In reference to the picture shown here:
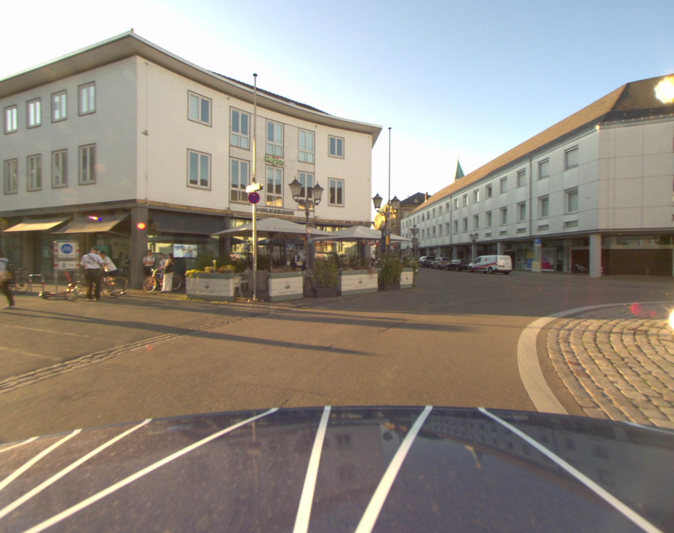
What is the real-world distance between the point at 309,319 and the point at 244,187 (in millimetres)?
16166

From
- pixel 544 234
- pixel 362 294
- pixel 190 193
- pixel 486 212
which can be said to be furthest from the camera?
pixel 486 212

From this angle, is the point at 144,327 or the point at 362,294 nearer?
the point at 144,327

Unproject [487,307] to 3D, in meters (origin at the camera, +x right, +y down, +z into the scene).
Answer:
(4.75, 1.27, 9.65)

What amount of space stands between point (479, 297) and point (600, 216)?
61.4ft

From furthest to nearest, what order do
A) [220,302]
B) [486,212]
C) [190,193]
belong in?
[486,212] → [190,193] → [220,302]

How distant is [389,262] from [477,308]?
15.1 feet

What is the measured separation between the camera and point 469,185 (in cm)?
4568

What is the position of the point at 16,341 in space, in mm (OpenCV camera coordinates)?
(-6334, 1470, 5754)

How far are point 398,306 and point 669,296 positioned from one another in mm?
11482

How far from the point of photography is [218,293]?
10316 millimetres

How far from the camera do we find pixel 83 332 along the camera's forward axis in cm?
650

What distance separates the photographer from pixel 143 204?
13.6m

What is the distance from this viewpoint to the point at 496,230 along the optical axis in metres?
36.8

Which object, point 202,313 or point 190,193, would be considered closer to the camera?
point 202,313

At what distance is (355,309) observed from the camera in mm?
9480

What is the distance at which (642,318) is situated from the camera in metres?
7.64

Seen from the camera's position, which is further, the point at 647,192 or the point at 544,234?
the point at 544,234

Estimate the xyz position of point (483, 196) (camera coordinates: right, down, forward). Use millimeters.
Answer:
(19243, -9211, 39675)

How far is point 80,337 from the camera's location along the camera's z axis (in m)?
6.07

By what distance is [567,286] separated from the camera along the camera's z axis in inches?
659

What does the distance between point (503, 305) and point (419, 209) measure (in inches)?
2571

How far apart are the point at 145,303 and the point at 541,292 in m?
16.1
